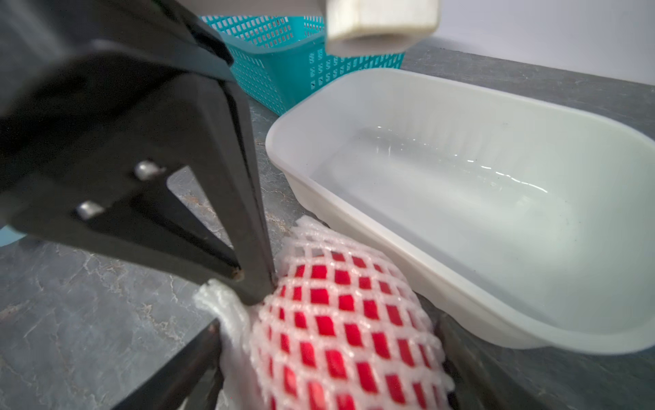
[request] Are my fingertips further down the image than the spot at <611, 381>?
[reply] No.
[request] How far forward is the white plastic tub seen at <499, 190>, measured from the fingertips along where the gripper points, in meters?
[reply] 0.12 m ahead.
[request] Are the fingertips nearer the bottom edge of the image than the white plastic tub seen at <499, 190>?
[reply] Yes.
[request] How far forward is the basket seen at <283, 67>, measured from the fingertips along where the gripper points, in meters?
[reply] 0.18 m ahead.
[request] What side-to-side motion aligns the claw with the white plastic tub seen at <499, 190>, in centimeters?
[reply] That's 14 cm to the right.
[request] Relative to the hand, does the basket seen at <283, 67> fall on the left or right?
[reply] Left.
